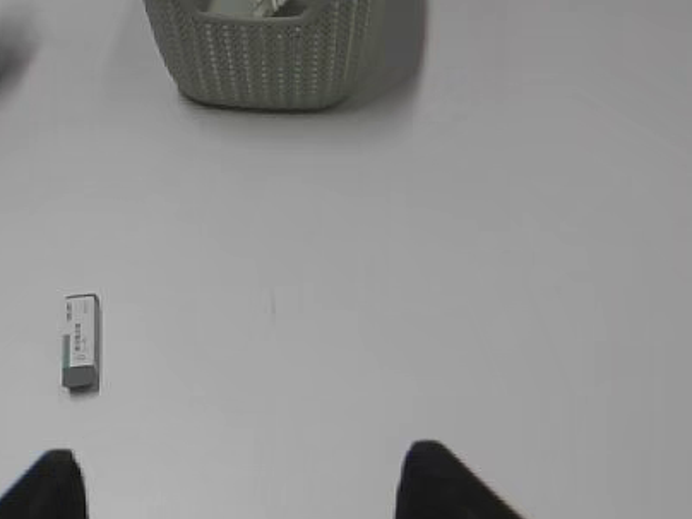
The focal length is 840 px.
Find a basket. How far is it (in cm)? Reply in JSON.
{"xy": [300, 60], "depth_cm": 48.9}
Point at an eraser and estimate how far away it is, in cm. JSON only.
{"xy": [83, 307], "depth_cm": 43.4}
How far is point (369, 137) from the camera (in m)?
0.513
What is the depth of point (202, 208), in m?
0.485
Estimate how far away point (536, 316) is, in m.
0.427
